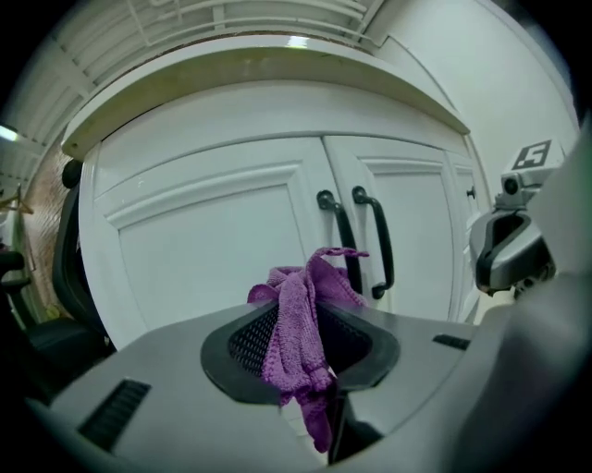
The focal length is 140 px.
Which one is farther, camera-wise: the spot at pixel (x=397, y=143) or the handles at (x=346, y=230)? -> The spot at pixel (x=397, y=143), I'd say.
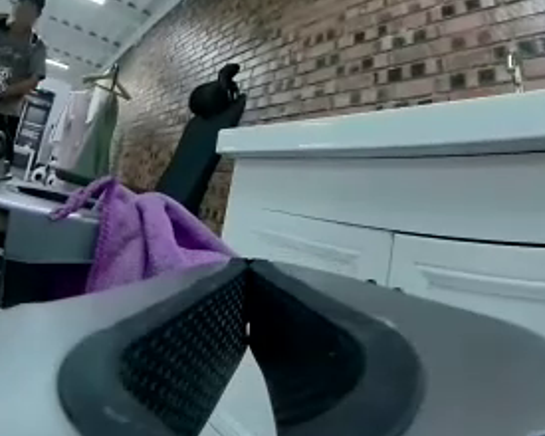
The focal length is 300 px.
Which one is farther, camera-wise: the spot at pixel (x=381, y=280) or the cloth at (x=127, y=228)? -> The spot at pixel (x=381, y=280), I'd say.
